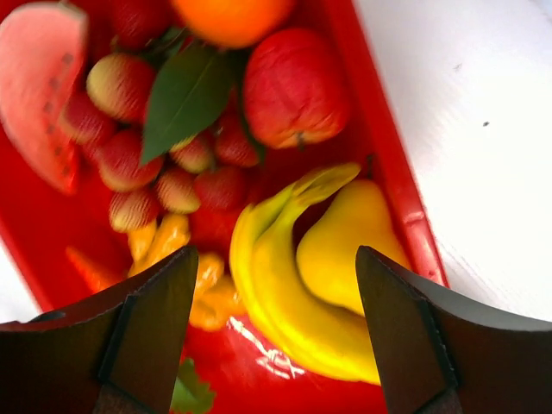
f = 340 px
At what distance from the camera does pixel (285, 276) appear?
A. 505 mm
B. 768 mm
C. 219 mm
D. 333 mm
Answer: C
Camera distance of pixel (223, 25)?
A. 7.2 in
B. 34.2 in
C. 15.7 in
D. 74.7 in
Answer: A
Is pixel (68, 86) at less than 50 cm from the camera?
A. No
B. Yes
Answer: B
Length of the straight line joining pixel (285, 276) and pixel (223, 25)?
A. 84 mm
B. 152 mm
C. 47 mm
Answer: B
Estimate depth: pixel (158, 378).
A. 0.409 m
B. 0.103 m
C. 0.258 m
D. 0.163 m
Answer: B
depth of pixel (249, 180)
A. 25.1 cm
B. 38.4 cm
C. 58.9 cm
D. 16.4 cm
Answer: A
